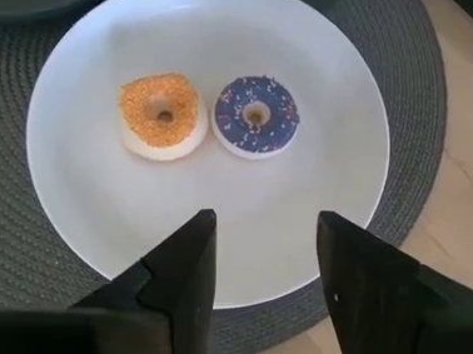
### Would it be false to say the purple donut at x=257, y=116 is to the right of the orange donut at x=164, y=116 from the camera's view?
no

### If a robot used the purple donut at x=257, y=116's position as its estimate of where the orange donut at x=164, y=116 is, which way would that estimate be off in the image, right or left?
right

